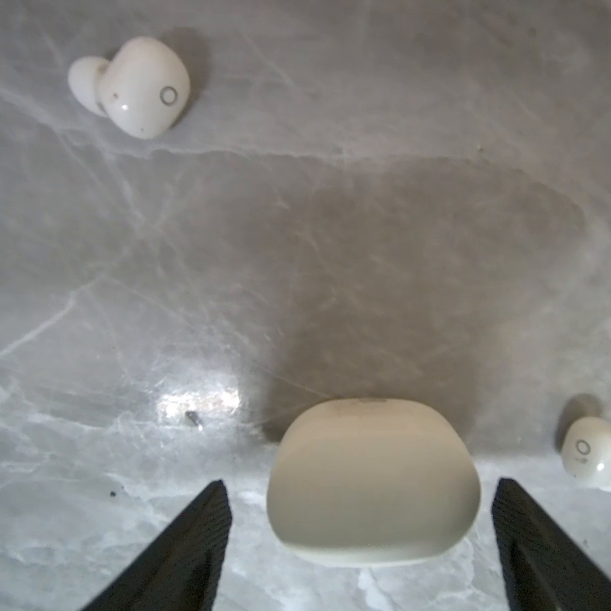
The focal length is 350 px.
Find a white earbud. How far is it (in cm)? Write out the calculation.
Position in the image: (135, 88)
Opposite edges: (109, 117), (156, 39)
Size in pixels = √((156 - 109)² + (117 - 39)²) = 91 px
Real size ≈ 2.0 cm
Depth = focal length × real size / size in pixels = 350 × 2.0 / 91 = 7.7 cm
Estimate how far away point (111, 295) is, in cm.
10.2
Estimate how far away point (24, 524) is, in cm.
11.6
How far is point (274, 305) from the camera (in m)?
0.11
